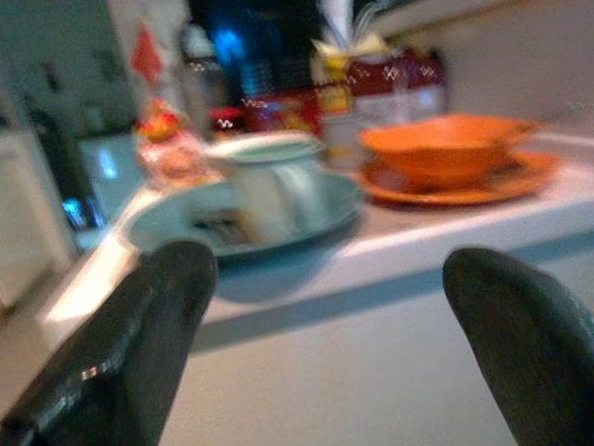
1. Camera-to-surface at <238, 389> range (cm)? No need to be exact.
33 cm
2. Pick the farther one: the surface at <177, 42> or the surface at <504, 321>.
the surface at <177, 42>
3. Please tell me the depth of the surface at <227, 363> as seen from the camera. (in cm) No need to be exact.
32 cm
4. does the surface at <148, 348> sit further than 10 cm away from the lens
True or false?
false
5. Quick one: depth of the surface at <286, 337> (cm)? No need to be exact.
32 cm
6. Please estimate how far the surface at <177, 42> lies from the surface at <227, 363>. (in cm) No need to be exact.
59 cm
